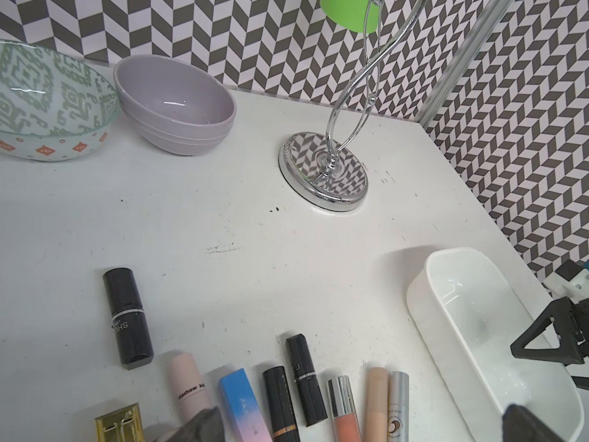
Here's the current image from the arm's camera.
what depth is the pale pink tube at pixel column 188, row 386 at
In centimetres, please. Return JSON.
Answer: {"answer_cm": 23.8}
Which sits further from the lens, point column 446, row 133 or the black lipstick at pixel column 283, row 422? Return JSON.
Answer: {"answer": "point column 446, row 133"}
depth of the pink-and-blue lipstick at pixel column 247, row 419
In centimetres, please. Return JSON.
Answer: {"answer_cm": 23.2}
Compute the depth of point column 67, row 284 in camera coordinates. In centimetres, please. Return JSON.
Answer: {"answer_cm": 27.9}
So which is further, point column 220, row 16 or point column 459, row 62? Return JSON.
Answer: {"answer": "point column 459, row 62"}
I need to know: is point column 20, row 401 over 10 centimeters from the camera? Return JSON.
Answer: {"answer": true}
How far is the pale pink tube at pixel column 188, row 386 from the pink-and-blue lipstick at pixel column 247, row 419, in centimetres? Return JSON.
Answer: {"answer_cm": 5.2}
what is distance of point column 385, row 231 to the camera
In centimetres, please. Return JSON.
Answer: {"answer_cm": 46.2}
